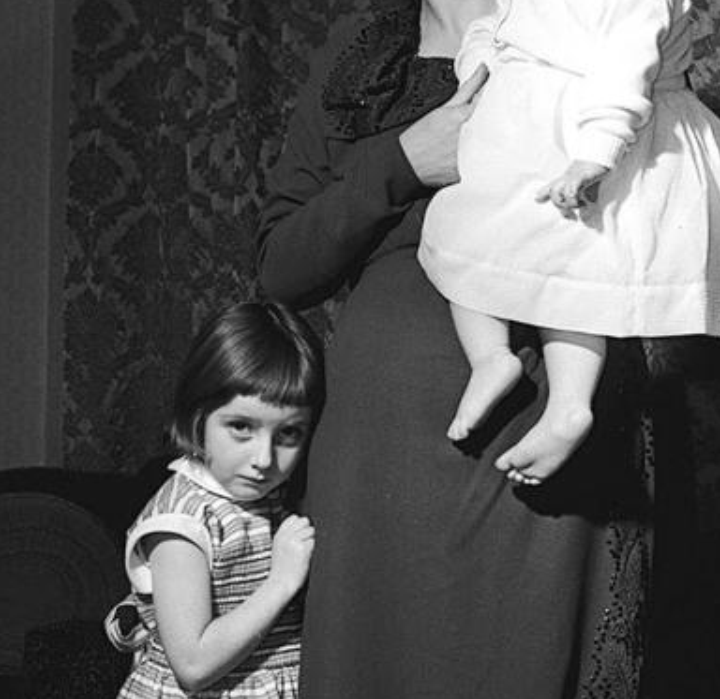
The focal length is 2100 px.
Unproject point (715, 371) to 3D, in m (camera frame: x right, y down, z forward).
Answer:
(0.57, 0.04, 3.38)

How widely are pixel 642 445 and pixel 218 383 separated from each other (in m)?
0.45

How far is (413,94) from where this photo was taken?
7.61 feet

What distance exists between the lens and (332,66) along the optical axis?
240cm

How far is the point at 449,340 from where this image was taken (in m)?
2.16

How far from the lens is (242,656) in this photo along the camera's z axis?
2.25m

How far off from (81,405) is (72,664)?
2.47 meters

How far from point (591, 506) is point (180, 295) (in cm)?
303

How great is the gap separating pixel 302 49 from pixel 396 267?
262 cm

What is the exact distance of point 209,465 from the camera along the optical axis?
232 cm

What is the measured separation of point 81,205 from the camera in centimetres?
546

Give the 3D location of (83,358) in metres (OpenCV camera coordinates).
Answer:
(-0.72, 0.02, 5.45)

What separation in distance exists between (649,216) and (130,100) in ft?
11.4

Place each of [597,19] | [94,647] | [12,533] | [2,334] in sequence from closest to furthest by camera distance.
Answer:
1. [597,19]
2. [94,647]
3. [12,533]
4. [2,334]

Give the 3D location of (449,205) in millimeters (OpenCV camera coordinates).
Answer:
(87, -140, 2083)

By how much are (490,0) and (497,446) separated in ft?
1.71

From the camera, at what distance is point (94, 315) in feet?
17.8

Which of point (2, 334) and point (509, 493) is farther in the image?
point (2, 334)

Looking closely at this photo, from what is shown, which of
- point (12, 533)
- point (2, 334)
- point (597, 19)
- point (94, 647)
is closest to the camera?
point (597, 19)

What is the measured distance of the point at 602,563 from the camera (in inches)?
84.1

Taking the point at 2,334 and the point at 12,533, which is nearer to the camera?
the point at 12,533

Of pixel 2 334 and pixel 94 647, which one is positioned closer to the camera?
pixel 94 647

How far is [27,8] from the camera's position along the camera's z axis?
569 centimetres
